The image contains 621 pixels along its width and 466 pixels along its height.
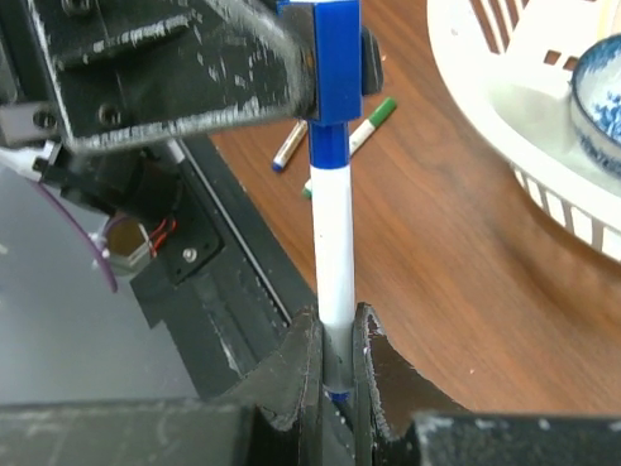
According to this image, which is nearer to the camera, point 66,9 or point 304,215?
point 66,9

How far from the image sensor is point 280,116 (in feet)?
0.331

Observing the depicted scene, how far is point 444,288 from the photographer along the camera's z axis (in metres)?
0.399

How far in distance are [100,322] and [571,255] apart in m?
0.473

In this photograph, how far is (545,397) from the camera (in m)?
0.341

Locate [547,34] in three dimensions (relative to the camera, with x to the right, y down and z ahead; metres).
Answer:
(0.202, -0.170, 0.417)

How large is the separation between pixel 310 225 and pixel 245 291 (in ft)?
0.293

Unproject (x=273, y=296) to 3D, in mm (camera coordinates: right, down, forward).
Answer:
(-34, 60, 471)

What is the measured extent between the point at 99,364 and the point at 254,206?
0.778 feet

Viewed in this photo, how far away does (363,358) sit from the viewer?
0.102 metres

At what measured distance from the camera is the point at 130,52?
128mm

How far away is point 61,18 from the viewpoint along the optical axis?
0.434ft

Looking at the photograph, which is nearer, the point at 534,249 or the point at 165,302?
the point at 534,249

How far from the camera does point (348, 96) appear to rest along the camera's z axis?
9.7cm

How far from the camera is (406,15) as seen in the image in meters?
0.502

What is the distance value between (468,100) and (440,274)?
7.00 inches

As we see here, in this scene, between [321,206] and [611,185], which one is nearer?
[321,206]

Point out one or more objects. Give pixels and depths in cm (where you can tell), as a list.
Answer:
- white basket (525, 185)
- white pen (334, 235): 11.6 cm
- blue pen cap (337, 57): 9.4 cm
